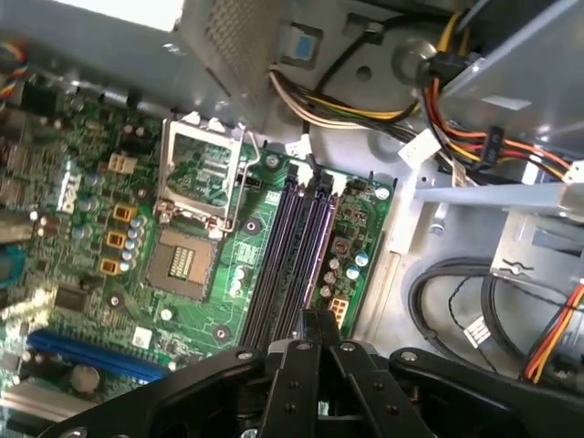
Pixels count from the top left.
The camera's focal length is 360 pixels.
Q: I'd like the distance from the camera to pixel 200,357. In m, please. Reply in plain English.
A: It's about 0.241 metres away.
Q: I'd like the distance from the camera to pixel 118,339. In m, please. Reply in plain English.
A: It's about 0.245 metres away.
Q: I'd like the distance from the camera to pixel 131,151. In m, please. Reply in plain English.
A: It's about 0.231 metres away.
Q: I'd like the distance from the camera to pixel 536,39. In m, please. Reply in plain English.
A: It's about 0.111 metres away.
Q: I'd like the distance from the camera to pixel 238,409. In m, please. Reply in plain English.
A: It's about 0.106 metres away.
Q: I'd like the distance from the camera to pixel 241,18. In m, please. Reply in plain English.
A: It's about 0.132 metres away.
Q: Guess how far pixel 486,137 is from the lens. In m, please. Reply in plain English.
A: Pixel 486,137 sits about 0.199 metres away.
